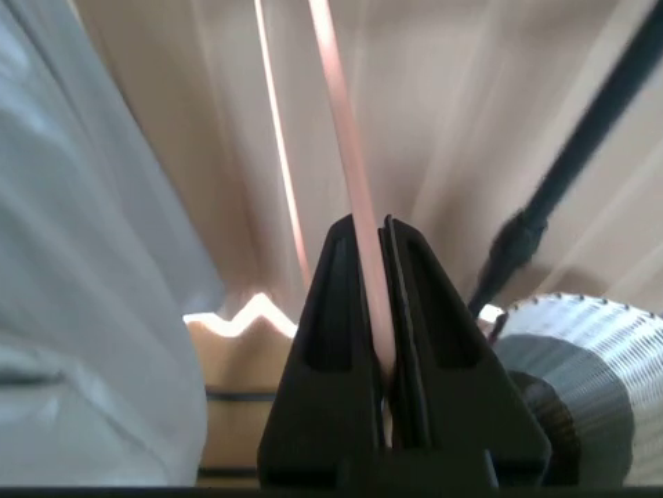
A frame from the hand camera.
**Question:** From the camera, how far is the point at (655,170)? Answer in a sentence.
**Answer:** I'd estimate 70.2 cm.

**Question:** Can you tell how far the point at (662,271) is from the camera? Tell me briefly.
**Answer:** Estimated at 98.0 cm.

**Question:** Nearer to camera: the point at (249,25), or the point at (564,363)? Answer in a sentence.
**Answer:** The point at (249,25) is nearer.

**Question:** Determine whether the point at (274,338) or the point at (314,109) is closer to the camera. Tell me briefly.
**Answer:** The point at (314,109), by the look of it.

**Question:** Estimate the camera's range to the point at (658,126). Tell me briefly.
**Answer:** Depth: 61.4 cm.

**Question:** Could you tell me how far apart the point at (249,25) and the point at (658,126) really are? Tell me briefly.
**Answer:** About 57.0 cm.

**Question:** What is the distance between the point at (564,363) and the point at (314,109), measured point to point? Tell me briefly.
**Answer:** About 67.6 cm.

